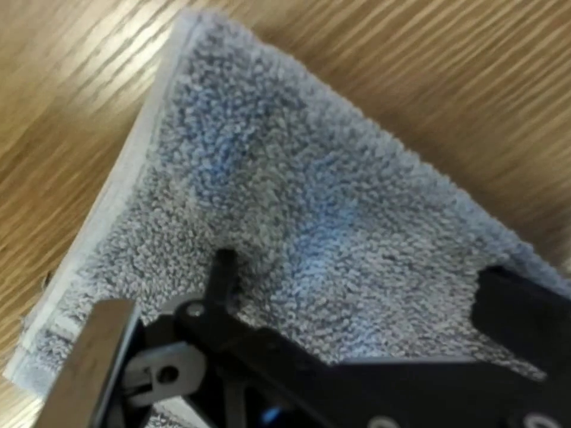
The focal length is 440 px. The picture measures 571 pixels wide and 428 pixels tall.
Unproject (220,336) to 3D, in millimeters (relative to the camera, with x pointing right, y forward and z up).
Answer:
(-15, 100, -28)

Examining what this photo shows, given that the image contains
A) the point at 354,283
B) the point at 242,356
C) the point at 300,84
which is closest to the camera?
the point at 242,356

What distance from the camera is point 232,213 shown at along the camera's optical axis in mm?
148

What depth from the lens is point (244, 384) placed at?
3.60 inches

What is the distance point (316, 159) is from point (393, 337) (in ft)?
0.24

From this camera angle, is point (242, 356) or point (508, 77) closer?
point (242, 356)

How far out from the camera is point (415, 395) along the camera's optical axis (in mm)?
86

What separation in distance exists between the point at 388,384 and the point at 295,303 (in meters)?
0.07

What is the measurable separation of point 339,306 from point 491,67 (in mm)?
91

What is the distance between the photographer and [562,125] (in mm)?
131

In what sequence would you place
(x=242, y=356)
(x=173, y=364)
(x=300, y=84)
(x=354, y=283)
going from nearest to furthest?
(x=242, y=356) < (x=173, y=364) < (x=300, y=84) < (x=354, y=283)

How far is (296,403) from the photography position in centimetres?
7.6

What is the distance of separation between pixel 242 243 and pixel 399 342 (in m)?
0.07

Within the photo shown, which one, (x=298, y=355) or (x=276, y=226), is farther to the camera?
(x=276, y=226)

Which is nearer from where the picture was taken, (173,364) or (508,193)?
(173,364)

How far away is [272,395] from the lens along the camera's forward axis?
0.268ft

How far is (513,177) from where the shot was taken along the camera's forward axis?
138 mm

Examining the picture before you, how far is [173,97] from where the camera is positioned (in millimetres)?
135

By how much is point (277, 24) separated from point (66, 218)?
0.11 metres

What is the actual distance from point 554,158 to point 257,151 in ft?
0.30

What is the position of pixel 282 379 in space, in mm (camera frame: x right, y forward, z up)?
(-1, 82, -31)

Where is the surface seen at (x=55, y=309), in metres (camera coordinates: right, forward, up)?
(-0.089, 0.170, -0.037)

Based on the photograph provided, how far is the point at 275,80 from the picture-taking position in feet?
0.43
